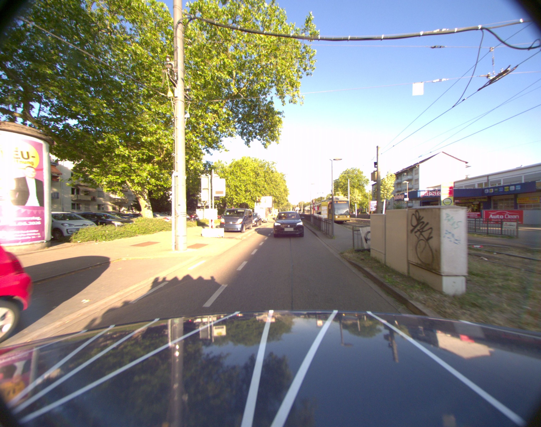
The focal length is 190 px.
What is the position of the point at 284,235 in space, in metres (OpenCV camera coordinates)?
(0.88, 1.42, 13.34)

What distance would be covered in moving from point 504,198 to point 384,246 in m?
49.1

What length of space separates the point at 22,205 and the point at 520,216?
49.6 meters

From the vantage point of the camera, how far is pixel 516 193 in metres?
31.9

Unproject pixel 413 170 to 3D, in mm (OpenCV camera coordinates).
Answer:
(43293, -13750, 58022)

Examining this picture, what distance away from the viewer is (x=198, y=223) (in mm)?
19989

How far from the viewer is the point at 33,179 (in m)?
6.31

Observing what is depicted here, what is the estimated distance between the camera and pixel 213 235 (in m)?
11.5

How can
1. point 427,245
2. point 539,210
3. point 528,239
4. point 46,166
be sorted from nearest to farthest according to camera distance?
1. point 427,245
2. point 46,166
3. point 528,239
4. point 539,210

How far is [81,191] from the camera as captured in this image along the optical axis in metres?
36.1

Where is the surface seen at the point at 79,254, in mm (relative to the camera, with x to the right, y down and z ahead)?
(-7013, 1403, 6924)

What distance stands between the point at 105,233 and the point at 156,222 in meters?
4.29

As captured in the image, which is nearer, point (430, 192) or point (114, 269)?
point (114, 269)

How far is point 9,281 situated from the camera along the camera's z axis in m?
2.40

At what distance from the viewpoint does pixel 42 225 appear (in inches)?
260

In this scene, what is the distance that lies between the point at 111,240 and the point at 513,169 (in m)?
54.7

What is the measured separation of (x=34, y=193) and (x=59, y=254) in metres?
2.19

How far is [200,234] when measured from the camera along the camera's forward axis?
13691mm

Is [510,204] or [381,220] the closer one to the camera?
[381,220]

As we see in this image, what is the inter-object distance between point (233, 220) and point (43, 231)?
929cm

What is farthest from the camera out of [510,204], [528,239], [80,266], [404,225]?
[510,204]

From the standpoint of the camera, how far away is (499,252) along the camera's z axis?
7195 millimetres

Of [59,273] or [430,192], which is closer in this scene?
[59,273]
